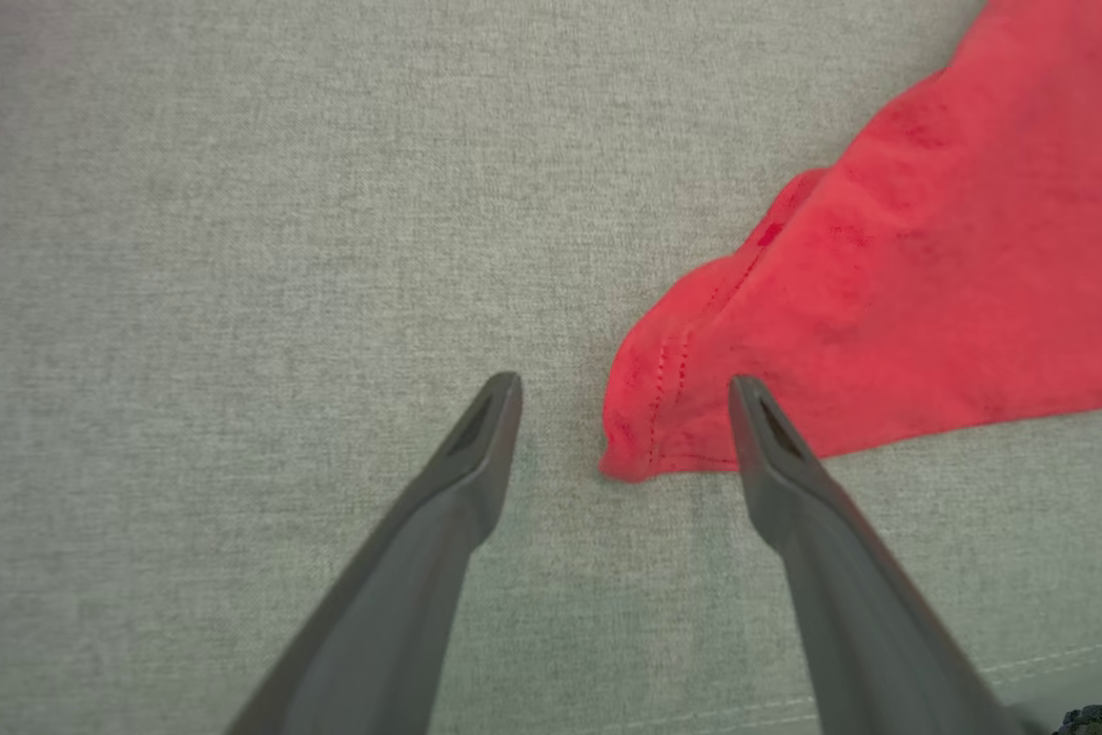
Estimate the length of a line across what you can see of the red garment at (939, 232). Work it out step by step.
Actual span: about 10.2 cm
Endpoints: (914, 88), (974, 425)
Span in pixels = sqrt((974 - 914)^2 + (425 - 88)^2) = 342 px
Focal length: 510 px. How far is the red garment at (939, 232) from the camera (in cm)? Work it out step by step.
Depth = focal length * actual span / span in pixels = 510 * 10.2 / 342 = 15.2 cm
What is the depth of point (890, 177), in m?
0.140
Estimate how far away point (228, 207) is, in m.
0.139
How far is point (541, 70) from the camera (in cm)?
16.5
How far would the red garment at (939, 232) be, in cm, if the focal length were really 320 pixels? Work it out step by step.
Depth = focal length * actual span / span in pixels = 320 * 10.2 / 342 = 9.5 cm
